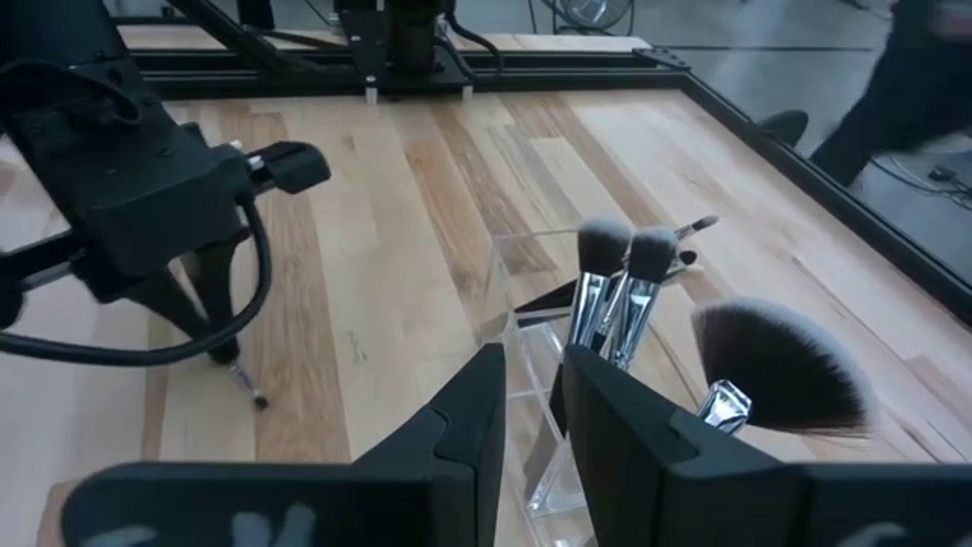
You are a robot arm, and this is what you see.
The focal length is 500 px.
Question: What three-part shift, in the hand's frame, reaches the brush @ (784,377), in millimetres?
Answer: Estimate: 93 millimetres right, 38 millimetres down and 52 millimetres forward.

